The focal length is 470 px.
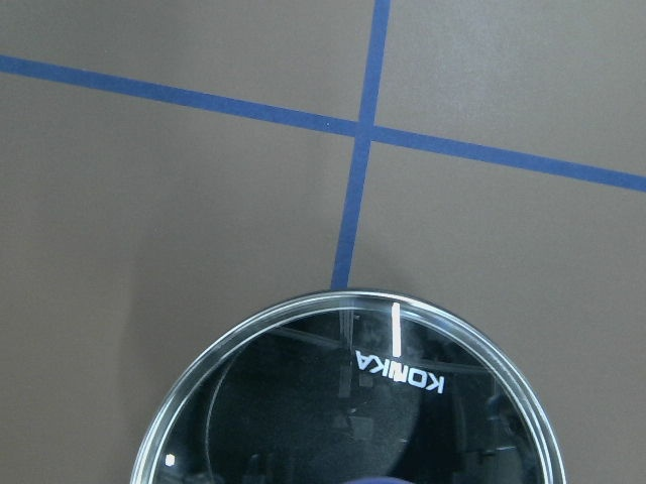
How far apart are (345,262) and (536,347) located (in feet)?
0.424

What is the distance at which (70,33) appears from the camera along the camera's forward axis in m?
0.281

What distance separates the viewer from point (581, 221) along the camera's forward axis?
11.70 inches

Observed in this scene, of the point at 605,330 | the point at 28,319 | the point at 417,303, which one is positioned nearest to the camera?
the point at 417,303

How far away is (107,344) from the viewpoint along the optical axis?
27.0 cm

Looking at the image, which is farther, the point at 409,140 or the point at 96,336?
the point at 409,140

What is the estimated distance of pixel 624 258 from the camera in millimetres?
298

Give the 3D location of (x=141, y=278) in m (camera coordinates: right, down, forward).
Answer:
(-0.106, 0.020, 0.274)

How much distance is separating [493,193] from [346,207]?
9.3cm

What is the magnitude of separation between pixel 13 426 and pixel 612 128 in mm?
405

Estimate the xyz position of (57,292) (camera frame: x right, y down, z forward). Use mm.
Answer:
(-153, 28, 270)

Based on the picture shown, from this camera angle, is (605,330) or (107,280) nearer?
(107,280)

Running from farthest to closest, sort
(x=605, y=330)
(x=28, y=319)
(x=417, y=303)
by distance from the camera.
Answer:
(x=605, y=330), (x=28, y=319), (x=417, y=303)

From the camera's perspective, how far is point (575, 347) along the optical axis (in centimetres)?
29.1

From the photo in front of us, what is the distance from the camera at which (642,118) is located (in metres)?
0.306

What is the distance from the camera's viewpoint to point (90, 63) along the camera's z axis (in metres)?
0.281

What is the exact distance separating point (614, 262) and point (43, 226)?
0.349 m

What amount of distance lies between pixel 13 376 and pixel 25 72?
17.8 centimetres

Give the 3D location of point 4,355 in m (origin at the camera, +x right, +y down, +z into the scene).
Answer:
(-0.181, 0.063, 0.265)

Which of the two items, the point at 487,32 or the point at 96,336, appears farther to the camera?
the point at 487,32

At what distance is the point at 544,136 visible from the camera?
299 mm

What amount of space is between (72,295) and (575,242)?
307 mm

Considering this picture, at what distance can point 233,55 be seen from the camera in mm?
288
